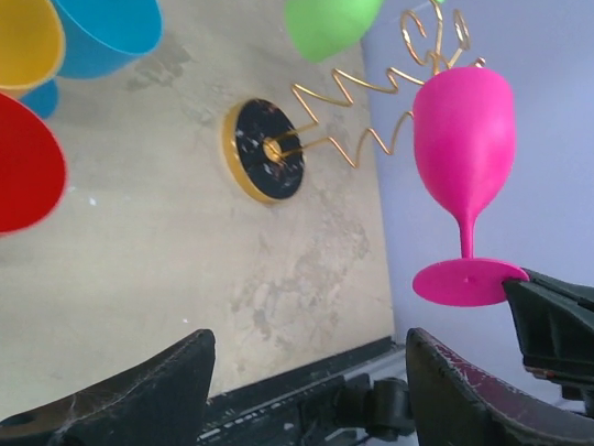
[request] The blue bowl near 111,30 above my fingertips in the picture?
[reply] yes
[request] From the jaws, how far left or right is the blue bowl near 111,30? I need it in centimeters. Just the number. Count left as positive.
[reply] 16.8
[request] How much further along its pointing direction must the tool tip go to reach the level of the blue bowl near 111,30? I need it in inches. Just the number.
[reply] 11.3
